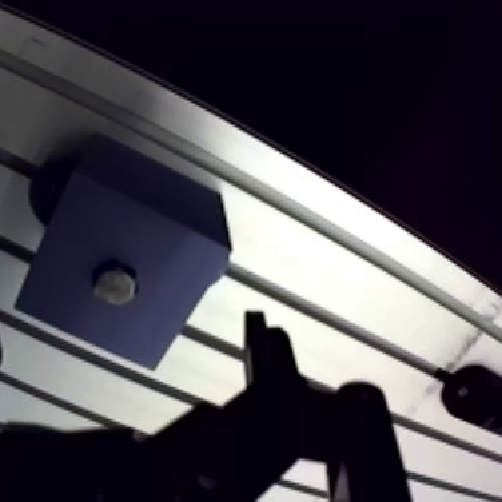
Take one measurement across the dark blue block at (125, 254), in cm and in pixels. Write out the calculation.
Actual size ≈ 7.3 cm
Edge pixels: (52, 218), (202, 293)
Size in pixels = sqrt((202 - 52)^2 + (293 - 218)^2) = 168 px
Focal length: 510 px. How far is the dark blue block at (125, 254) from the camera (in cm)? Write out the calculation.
Distance from the camera = focal length * actual size / size in pixels = 510 * 7.3 / 168 = 22.2 cm
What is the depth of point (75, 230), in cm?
21.0
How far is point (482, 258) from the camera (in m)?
0.305
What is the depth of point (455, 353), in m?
0.339
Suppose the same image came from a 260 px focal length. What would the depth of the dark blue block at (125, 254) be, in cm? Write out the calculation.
Distance from the camera = focal length * actual size / size in pixels = 260 * 7.3 / 168 = 11.3 cm
